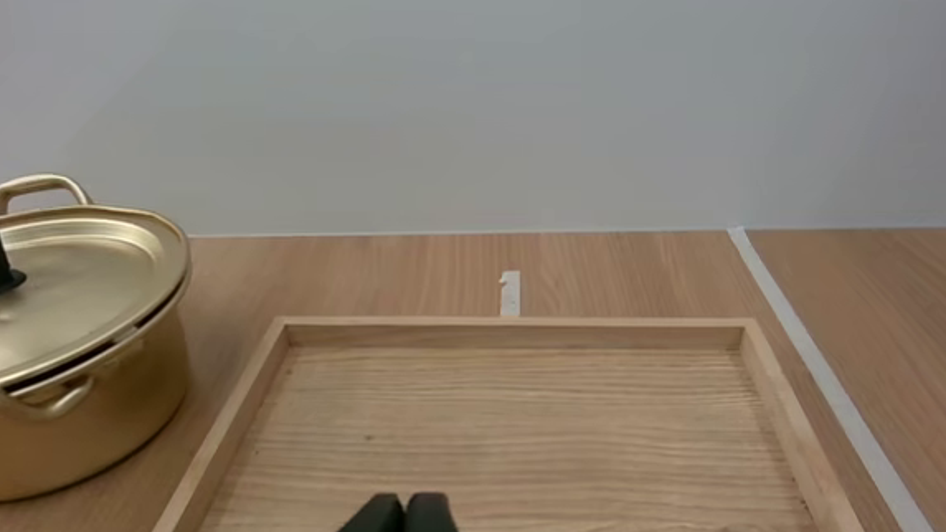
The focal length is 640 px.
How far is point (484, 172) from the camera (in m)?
0.45
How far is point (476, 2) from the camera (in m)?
0.39
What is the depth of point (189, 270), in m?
0.31
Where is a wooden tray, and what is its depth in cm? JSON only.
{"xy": [509, 441], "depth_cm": 29.2}
